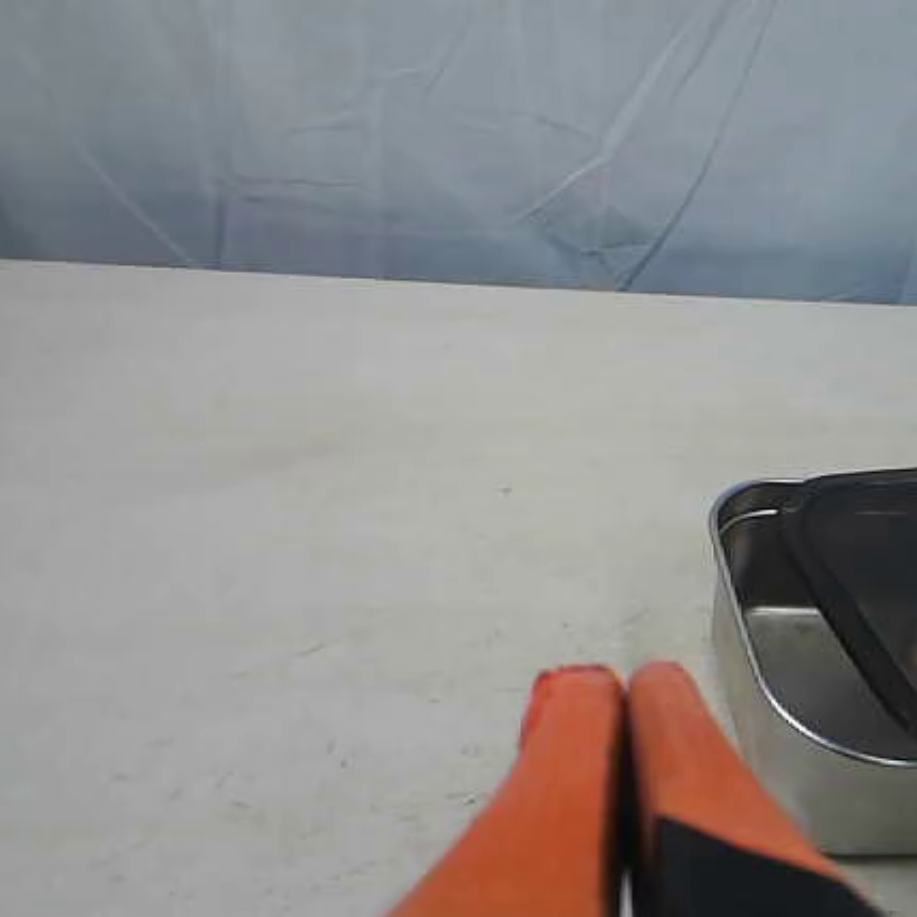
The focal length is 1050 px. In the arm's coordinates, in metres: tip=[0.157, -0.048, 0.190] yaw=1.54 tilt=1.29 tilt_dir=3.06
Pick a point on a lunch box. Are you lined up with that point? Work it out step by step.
Lunch box: pixel (875, 780)
Spot straight below the gripper: below the image
Gap right in the image ≈ 0.111 m
Gap up in the image ≈ 0.132 m
Image right, in the arm's axes = (cos(yaw), sin(yaw)) = (cos(1.54), sin(1.54)) = (0.031, 1.000)
Image up, in the arm's axes = (-sin(yaw), cos(yaw)) = (-1.000, 0.031)
Move = gap right * image right + gap up * image up = 0.111 * (0.031, 1.000) + 0.132 * (-1.000, 0.031) = (-0.129, 0.115) m
New position = tip + move = (0.157, -0.048) + (-0.129, 0.115) = (0.028, 0.067) m
Length of the move = sqrt((-0.129)^2 + 0.115^2) = 0.173 m
Lined up (within 0.02 m)? 0.173 >= 0.02, so no
